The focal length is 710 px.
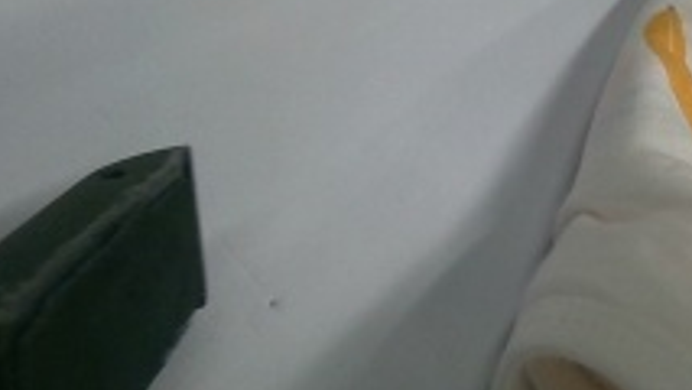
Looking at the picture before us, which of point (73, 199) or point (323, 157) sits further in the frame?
point (323, 157)

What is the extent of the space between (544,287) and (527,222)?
2.3 centimetres

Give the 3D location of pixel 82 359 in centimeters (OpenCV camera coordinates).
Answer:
(-2.3, 1.5, 7.0)

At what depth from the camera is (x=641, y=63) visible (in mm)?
151

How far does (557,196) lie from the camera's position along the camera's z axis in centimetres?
14.4

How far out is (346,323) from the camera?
0.118 meters

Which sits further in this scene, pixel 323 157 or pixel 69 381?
pixel 323 157

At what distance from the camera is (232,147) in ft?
0.412

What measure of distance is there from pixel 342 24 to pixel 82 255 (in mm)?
90

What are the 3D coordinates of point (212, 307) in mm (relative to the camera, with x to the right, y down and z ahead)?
(-19, 17, 113)

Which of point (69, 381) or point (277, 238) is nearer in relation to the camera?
point (69, 381)

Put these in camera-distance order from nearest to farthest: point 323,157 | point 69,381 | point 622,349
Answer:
point 69,381
point 622,349
point 323,157

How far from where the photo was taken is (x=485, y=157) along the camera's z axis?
143 mm

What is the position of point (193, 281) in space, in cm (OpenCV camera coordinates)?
(-1.8, 1.0, 9.2)

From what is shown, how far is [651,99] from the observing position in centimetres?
14.3

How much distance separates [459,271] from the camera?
129 mm

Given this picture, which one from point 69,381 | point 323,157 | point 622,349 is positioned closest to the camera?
point 69,381

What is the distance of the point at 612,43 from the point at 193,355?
0.129 metres

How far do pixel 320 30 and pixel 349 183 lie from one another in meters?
0.035

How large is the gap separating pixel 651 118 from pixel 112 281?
110 millimetres

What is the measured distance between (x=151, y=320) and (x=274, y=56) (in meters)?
0.069

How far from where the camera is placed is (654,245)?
0.113 meters

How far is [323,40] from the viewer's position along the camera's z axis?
14.3 cm
